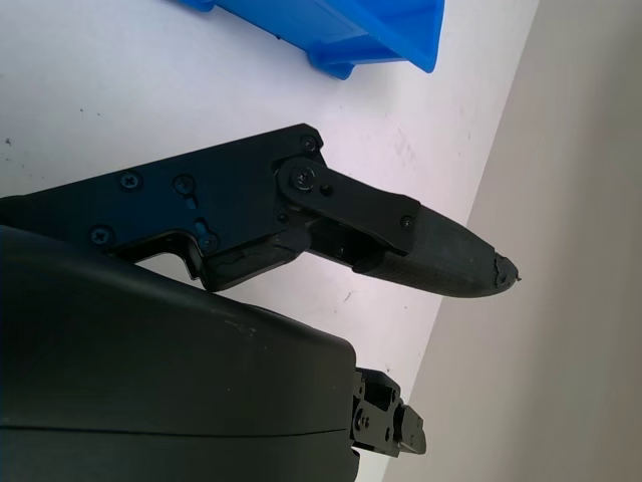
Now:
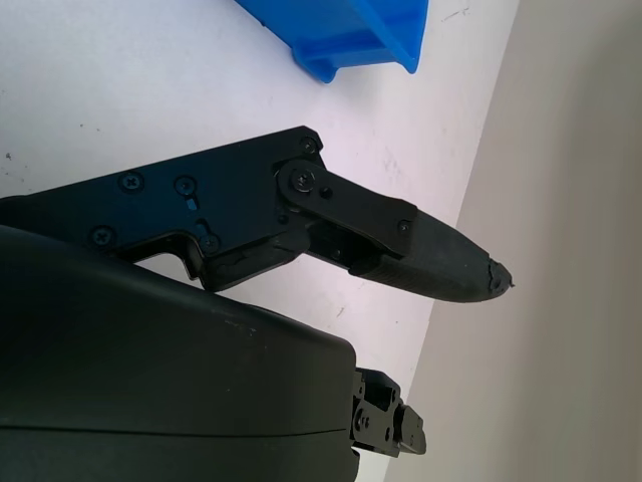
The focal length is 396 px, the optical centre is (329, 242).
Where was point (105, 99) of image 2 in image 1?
[106, 84]
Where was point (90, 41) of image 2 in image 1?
[89, 24]
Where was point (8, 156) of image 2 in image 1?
[8, 141]
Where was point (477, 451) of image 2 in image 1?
[484, 438]
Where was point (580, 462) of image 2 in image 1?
[587, 453]
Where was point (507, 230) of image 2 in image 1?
[523, 217]
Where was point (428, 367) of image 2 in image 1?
[437, 353]
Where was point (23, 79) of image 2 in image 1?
[21, 64]
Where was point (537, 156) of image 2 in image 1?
[558, 140]
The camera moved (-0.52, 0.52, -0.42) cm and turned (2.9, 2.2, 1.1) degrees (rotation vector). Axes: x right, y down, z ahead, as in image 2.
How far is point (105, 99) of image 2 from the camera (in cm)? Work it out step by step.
Same point in image 1: (106, 84)
Lens distortion: small
Without the rotation = (106, 84) rotated by (-2.9, -2.2, -1.1) degrees = (87, 108)
Parallax in x = 87 - 105 = -18 px
Pixels from centre = 87 - 329 = -242 px
Depth = (focal length × move right - pixels from centre × move ahead) / parallax = (396 × (-0.52) - (-242) × (-0.42)) / (-18) = (-205.92 - 101.64) / (-18) = -307.56 / (-18) = 17.1 cm
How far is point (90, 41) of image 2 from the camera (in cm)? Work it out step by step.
Same point in image 1: (89, 24)
Lens distortion: small
Without the rotation = (89, 24) rotated by (-2.9, -2.2, -1.1) degrees = (70, 49)
Parallax in x = 70 - 90 = -20 px
Pixels from centre = 70 - 329 = -259 px
Depth = (focal length × move right - pixels from centre × move ahead) / parallax = (396 × (-0.52) - (-259) × (-0.42)) / (-20) = (-205.92 - 108.78) / (-20) = -314.7 / (-20) = 15.7 cm
